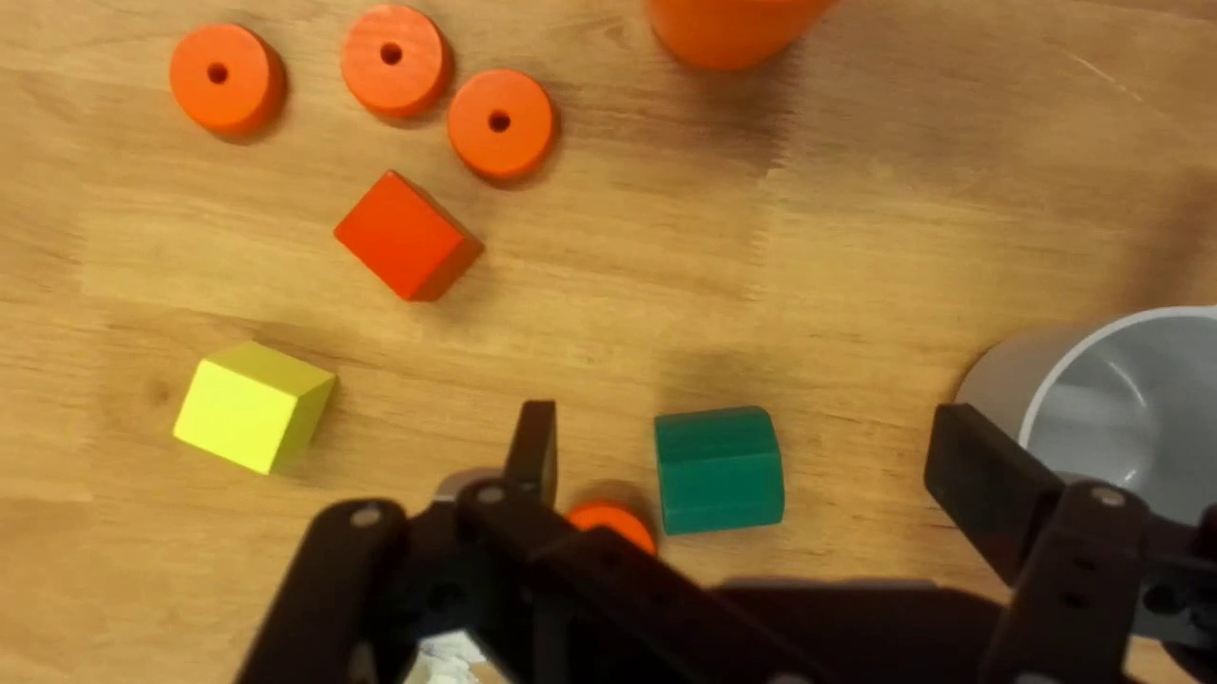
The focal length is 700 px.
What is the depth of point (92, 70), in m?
0.248
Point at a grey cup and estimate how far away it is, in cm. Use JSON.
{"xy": [1092, 409], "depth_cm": 24.7}
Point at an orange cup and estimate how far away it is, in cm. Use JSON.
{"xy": [732, 28], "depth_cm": 19.0}
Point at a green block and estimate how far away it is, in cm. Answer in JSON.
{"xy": [719, 470], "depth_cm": 21.6}
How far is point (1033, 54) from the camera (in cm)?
24.5
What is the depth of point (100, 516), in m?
0.257
